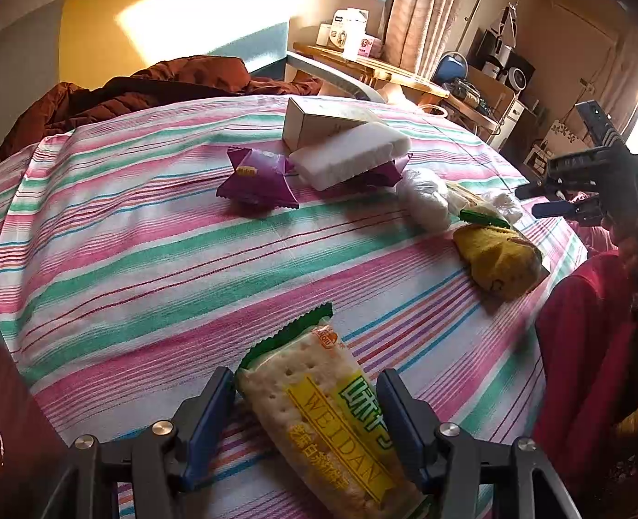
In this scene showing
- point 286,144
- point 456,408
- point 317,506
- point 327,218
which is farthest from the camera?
point 286,144

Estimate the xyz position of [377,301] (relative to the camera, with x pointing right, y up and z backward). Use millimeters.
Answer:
(36, -25, -170)

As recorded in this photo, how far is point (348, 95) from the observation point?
0.705 meters

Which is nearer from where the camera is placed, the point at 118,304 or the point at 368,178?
the point at 118,304

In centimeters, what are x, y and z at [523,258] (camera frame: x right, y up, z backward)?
(15.2, 0.6, -17.1)

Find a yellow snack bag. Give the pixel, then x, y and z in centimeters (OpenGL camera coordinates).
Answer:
(495, 261), at (13.7, 0.3, -18.9)

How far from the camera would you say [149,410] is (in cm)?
9.4

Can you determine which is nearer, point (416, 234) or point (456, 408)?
point (456, 408)

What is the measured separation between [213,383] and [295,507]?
0.208ft

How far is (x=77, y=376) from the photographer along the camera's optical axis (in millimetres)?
90

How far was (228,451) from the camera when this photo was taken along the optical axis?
0.303ft

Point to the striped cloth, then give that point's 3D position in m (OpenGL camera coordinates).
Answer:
(126, 261), at (-0.115, 0.002, -0.142)

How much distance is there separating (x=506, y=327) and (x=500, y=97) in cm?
218.4

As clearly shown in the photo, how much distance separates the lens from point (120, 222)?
161 millimetres

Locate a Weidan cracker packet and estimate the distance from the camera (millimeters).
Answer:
(324, 422), 91 millimeters

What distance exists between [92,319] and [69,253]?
0.062m

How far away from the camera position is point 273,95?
1.322 feet

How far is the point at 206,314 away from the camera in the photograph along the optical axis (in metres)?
0.135

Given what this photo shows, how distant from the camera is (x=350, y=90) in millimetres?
664

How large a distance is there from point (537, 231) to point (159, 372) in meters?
0.494
